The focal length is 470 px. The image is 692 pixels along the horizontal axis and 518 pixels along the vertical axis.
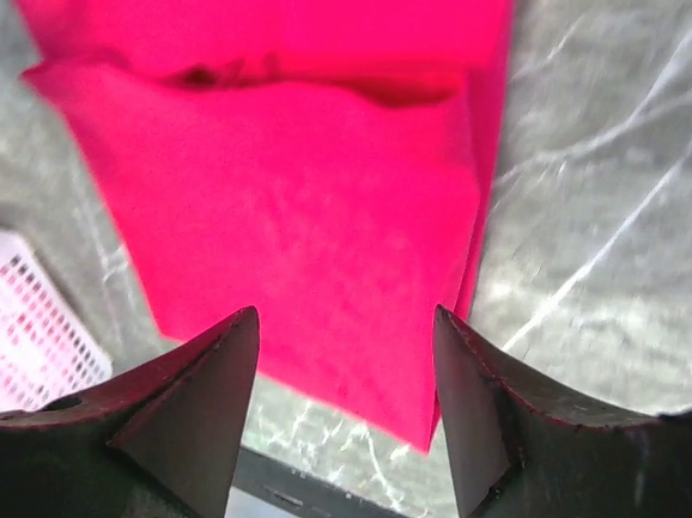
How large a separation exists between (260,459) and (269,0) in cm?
46.6

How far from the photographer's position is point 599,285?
0.196m

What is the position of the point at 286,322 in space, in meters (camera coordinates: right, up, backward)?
(-0.035, -0.038, -0.284)

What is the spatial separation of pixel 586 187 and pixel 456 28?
7.5 cm

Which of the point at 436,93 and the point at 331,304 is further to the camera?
the point at 331,304

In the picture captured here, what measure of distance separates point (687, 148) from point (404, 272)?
0.118 m

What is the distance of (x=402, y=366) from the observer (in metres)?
0.256

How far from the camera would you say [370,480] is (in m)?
0.423

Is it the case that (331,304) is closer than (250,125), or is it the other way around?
(250,125)

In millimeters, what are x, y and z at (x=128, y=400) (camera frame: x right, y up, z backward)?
(-35, -23, -77)

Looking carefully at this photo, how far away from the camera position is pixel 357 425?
36.7cm

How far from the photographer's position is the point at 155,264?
0.315 meters

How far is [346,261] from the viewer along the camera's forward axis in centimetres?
23.2

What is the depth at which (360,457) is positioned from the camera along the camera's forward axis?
400 mm

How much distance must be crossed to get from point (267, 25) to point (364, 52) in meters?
0.041

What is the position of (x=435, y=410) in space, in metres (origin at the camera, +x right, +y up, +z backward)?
(0.050, -0.085, -0.262)

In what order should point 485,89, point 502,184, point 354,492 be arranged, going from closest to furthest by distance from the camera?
point 485,89
point 502,184
point 354,492

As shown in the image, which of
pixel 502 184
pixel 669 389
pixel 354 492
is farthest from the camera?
pixel 354 492

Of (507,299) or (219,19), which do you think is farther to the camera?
(507,299)

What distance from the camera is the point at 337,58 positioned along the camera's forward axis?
175mm

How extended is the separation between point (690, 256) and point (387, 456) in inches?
11.04

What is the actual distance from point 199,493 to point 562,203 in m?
0.158

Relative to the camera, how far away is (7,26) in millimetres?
256
